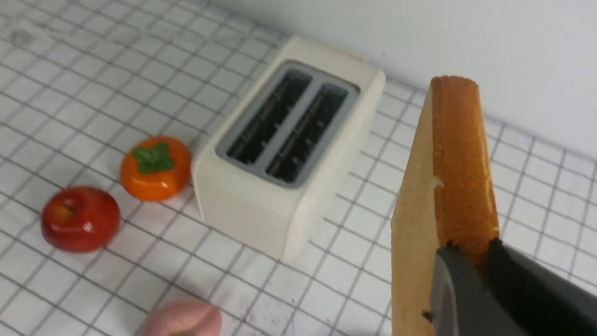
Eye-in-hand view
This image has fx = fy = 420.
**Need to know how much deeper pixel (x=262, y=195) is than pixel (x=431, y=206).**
approx. 25.7 cm

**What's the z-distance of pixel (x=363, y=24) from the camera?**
approx. 61.4 cm

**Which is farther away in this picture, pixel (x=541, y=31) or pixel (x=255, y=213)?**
pixel (x=541, y=31)

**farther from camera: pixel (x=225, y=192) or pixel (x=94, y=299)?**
pixel (x=94, y=299)

